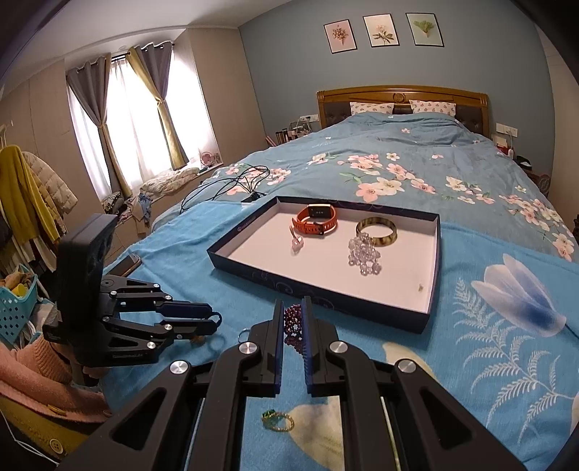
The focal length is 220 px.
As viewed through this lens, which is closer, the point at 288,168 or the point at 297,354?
the point at 297,354

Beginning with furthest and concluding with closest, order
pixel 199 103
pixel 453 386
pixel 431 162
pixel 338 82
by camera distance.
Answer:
1. pixel 199 103
2. pixel 338 82
3. pixel 431 162
4. pixel 453 386

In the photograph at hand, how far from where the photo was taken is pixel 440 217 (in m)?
0.42

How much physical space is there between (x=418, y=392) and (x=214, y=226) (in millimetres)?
454

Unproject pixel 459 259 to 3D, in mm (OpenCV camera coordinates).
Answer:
(221, 11, 230)

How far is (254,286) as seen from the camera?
28.2 centimetres

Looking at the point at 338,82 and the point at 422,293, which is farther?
the point at 338,82

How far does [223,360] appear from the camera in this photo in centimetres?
6.6

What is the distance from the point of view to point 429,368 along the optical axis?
0.479 feet

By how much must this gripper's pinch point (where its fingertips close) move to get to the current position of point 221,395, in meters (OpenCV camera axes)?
(-0.020, 0.004, -0.078)

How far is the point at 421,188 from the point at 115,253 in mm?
2308

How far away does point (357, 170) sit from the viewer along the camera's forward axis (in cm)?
64.5

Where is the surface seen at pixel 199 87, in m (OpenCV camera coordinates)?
(-1.026, -1.843, 1.859)

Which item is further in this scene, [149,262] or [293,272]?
[149,262]

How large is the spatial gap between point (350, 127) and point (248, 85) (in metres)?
1.77

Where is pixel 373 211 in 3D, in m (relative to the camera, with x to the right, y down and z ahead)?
(0.132, -0.063, 0.333)

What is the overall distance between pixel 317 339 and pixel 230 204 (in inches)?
19.80

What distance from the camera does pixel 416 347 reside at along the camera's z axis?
6.57 inches

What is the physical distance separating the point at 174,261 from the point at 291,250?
0.22 m

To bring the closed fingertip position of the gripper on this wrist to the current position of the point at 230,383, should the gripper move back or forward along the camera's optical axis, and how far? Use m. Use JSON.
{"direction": "back", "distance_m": 0.073}

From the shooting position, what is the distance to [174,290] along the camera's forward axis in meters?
0.30

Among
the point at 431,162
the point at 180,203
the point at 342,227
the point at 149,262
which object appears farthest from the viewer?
the point at 180,203

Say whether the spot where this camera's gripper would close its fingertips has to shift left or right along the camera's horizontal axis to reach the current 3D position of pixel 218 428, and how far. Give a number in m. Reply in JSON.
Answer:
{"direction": "left", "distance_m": 0.019}

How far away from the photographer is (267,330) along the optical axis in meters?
0.09

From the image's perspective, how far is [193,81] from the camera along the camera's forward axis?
6.013ft

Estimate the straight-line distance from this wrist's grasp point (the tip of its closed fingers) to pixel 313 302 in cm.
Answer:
11.3

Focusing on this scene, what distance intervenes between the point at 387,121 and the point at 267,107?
5.665ft
